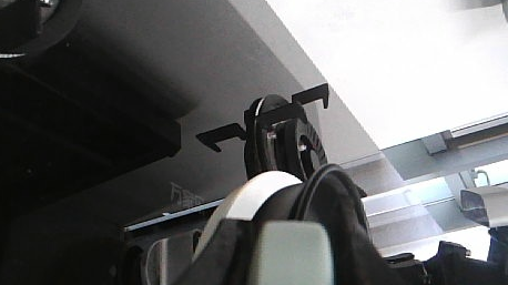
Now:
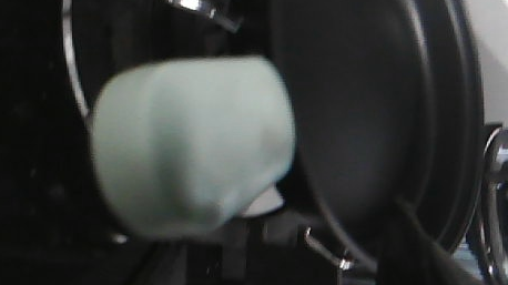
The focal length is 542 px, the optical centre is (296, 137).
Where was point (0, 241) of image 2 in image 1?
out of view
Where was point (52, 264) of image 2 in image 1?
out of view
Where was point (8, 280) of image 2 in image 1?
out of view
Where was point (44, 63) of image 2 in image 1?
out of view
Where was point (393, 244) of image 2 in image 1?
on the gripper
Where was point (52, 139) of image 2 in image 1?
out of view
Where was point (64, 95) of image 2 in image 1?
out of view
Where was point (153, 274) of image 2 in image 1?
on the gripper
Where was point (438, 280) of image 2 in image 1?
on the gripper
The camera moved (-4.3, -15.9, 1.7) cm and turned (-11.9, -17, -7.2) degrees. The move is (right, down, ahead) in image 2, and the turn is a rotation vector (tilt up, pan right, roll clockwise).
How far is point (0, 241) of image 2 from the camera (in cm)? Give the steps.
Same point in image 1: out of view, so can't triangulate
Depth ≈ 17.6 cm
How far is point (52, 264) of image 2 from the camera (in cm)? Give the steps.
Same point in image 1: out of view, so can't triangulate
Depth ≈ 18.9 cm
